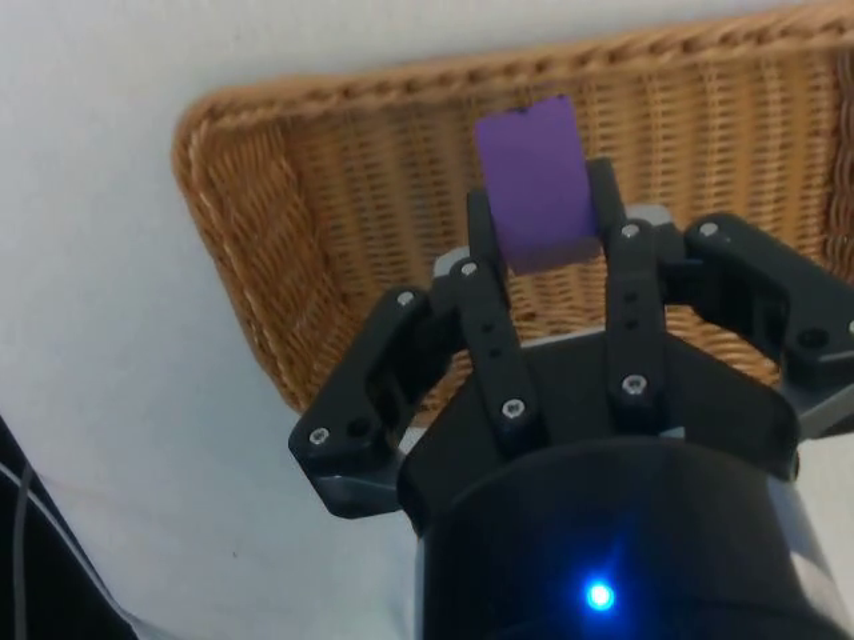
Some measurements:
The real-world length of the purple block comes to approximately 40 millimetres.
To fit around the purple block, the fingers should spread 25 millimetres.
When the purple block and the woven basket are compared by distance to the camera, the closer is the purple block.
